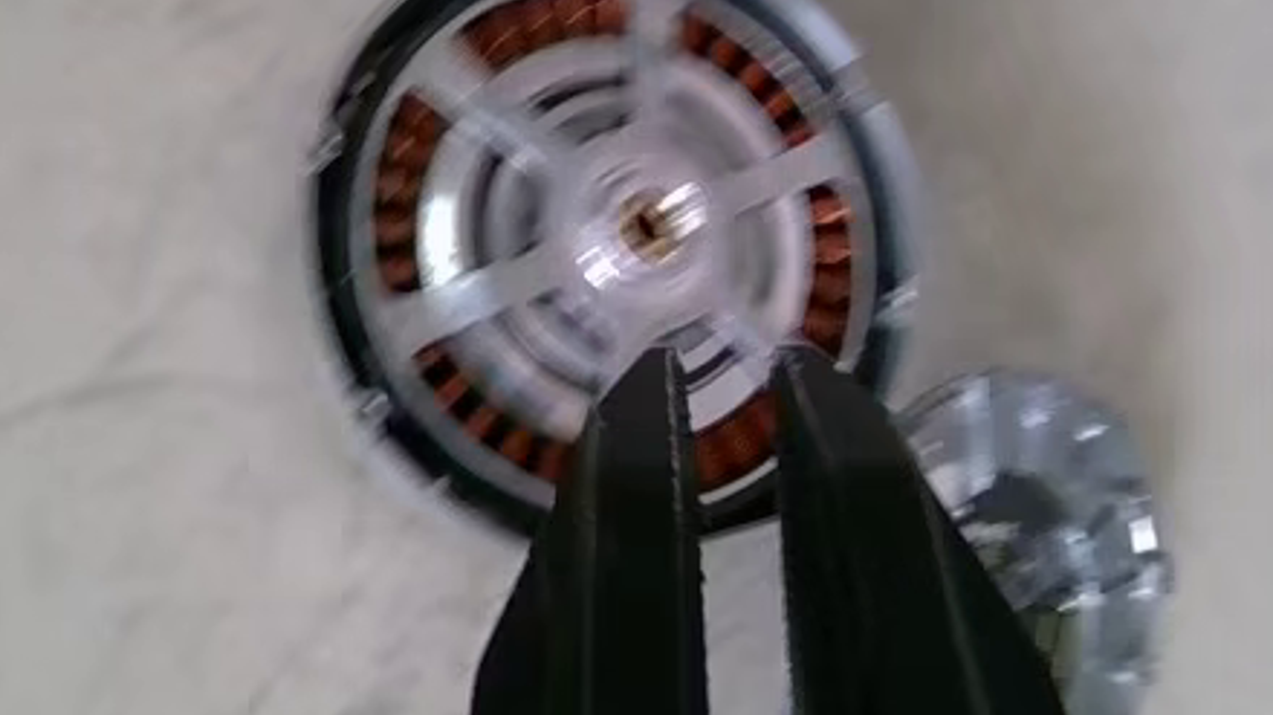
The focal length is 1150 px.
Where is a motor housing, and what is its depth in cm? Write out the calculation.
Location: (614, 227)
Edges: (314, 241), (913, 223)
Apparent span = √((913 - 314)² + (241 - 223)²) = 599 px
Physical span ≈ 8.5 cm
Distance from the camera = focal length · physical span / apparent span = 1150 · 8.5 / 599 = 16.3 cm
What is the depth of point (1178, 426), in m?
0.22
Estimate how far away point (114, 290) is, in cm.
14.7
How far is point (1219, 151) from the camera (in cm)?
24.1
